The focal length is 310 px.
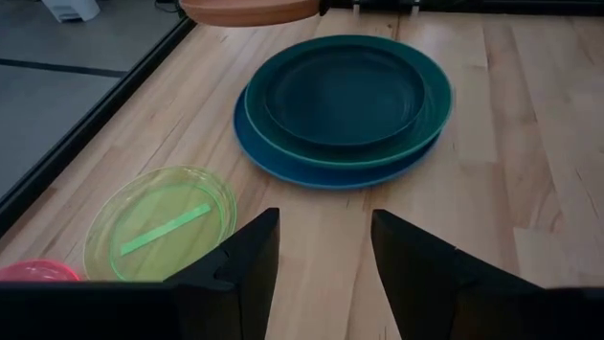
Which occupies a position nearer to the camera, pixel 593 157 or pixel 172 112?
pixel 593 157

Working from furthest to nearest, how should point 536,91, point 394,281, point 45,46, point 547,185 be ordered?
point 45,46
point 536,91
point 547,185
point 394,281

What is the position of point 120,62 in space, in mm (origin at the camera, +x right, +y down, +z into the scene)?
(-1387, -817, 2351)

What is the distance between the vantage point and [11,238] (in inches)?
13.36

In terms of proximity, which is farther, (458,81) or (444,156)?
(458,81)

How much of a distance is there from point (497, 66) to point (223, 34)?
1.593ft

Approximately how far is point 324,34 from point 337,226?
403mm

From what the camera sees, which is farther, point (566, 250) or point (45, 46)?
point (45, 46)

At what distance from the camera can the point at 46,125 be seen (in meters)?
1.915

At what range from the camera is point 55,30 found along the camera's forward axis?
2818 mm

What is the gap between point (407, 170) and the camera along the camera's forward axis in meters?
0.333

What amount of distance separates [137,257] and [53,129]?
2.106 meters

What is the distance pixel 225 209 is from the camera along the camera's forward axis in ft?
1.133

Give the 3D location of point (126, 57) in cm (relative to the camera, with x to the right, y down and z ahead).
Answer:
(-136.1, -87.0, 239.7)

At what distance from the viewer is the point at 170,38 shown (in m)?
0.579

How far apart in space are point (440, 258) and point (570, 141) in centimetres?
42.2

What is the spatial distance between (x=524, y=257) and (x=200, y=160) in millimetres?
367

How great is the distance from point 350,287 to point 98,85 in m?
2.496

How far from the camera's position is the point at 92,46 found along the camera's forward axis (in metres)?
2.562

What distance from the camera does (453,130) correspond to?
0.393 meters

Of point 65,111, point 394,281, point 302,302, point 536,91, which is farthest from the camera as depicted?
point 65,111

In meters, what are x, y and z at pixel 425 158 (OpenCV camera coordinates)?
(0.147, -0.014, 0.368)

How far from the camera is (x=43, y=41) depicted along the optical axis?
2.694 m
